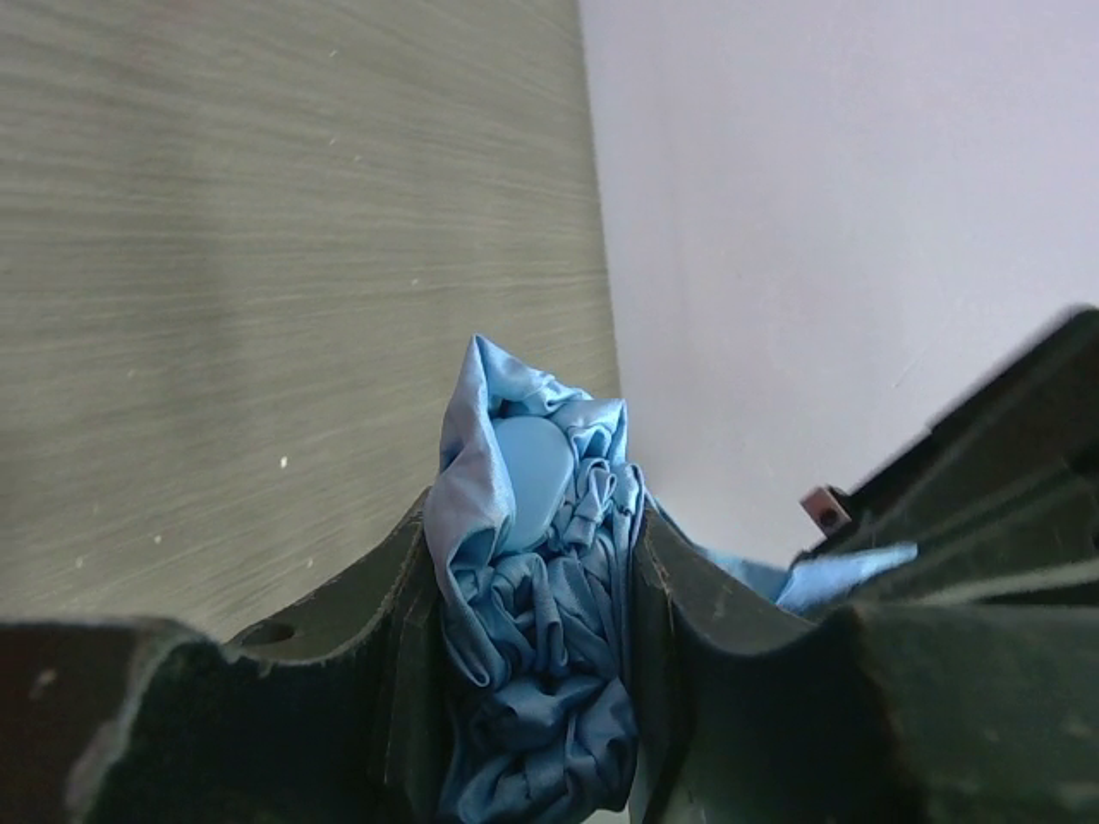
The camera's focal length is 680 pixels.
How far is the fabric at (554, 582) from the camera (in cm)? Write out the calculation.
Real size ≈ 2.5 cm
Edge pixels: (436, 579), (625, 585)
Apparent size = √((625 − 436)² + (585 − 579)²) = 189 px
Distance from the camera = focal length × real size / apparent size = 680 × 2.5 / 189 = 9.0 cm
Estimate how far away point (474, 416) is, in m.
0.112
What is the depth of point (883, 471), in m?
0.209
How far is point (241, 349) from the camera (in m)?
0.358
